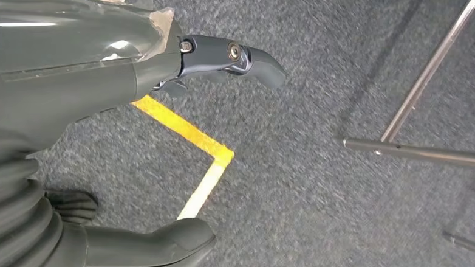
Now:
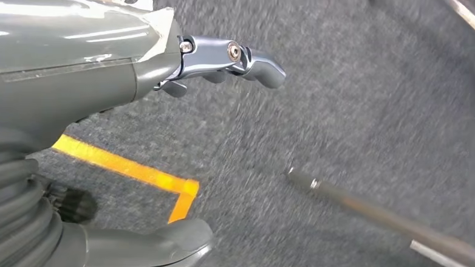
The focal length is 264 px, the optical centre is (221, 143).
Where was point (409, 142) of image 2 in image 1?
[410, 58]
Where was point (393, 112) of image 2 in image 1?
[386, 31]
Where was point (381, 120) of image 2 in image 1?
[375, 43]
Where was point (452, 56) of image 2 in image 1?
out of view
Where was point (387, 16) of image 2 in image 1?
out of view
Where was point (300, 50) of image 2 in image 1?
out of view
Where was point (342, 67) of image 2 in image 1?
out of view
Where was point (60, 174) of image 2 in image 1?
[61, 178]
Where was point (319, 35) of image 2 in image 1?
out of view
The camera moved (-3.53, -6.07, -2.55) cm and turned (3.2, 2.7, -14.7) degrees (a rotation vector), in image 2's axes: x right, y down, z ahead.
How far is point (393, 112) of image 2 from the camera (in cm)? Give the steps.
Same point in image 1: (386, 31)
Lens distortion: small
With the camera's turn undone = (386, 31) rotated by (-3.2, -2.7, 14.7) degrees = (387, 92)
Parallax in y = 92 - 112 = -20 px
Pixels from centre = 92 - 143 = -51 px
Depth = (focal length × move down - pixels from centre × move ahead) / parallax = (264 × (-6.07) - (-51) × (-2.55)) / (-20) = (-1602.48 - 130.05) / (-20) = -1732.53 / (-20) = 86.6 cm
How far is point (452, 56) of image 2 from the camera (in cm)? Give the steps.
Same point in image 1: out of view, so can't triangulate
Depth by eye ≈ 87.1 cm
